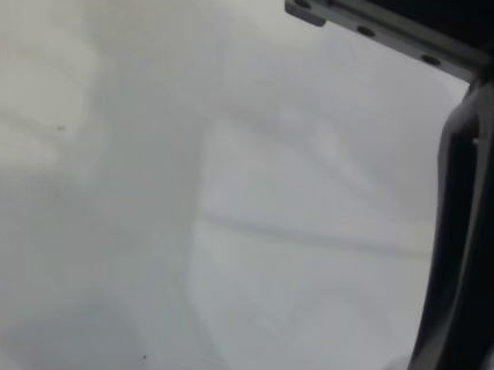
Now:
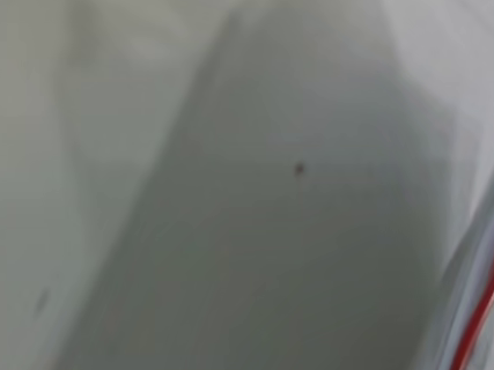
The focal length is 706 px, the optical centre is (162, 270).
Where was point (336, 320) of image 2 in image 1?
out of view
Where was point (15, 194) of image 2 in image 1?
out of view
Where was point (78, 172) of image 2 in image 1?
out of view
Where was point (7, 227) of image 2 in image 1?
out of view
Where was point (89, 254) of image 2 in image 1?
out of view
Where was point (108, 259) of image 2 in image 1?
out of view
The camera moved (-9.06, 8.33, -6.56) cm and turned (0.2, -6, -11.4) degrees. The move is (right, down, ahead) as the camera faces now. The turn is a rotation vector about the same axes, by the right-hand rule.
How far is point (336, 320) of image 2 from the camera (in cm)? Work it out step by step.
Match in image 1: out of view, so can't triangulate
Estimated depth ≈ 30.6 cm
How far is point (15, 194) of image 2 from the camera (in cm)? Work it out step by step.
Match in image 1: out of view, so can't triangulate
Estimated depth ≈ 23.2 cm
